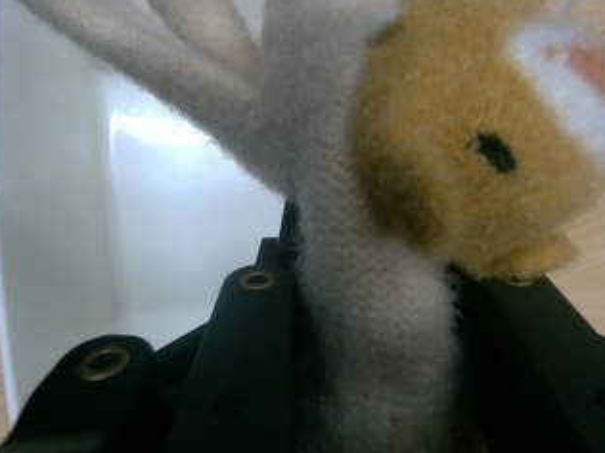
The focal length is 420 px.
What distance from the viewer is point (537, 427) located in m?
0.053

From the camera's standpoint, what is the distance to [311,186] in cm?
7.1

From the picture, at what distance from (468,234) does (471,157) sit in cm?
1.2

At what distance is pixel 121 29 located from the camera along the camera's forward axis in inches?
3.89

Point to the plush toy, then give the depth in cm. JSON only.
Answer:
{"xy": [462, 169], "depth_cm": 6.2}

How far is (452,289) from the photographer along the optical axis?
7.3 centimetres

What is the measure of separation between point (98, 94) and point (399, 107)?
253 mm

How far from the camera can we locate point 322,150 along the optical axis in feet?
0.225

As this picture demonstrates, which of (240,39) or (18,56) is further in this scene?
(18,56)

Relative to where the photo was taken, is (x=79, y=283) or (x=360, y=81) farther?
(x=79, y=283)

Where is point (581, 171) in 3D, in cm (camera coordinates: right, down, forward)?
(4.3, -0.9, 6.1)

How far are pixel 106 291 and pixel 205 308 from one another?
0.057m

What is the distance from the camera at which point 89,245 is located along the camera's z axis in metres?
0.252

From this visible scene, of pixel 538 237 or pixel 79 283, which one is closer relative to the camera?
pixel 538 237

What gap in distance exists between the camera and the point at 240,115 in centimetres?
9.1

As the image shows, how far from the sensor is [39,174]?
0.253m

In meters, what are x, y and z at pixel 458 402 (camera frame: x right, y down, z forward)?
(0.028, 0.032, 0.073)
